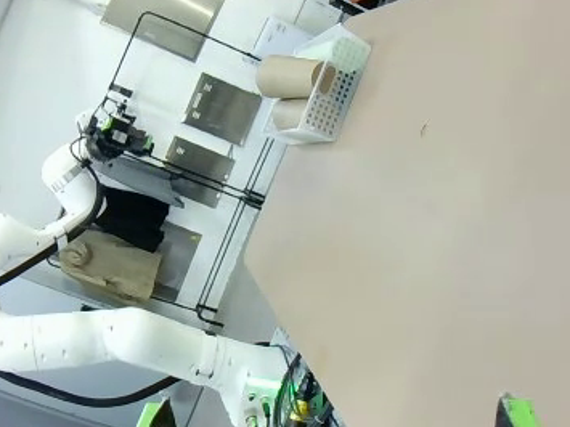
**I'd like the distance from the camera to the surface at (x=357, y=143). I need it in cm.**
92.2 centimeters from the camera.

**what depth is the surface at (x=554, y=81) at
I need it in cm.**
50.7 centimeters from the camera.

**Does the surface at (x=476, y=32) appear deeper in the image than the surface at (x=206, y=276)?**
No

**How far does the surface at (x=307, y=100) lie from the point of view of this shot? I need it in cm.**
Looks like 103.7 centimeters.

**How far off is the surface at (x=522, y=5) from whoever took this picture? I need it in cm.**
60.0 centimeters or so.

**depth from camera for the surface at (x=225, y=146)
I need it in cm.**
Estimated at 445.5 centimeters.

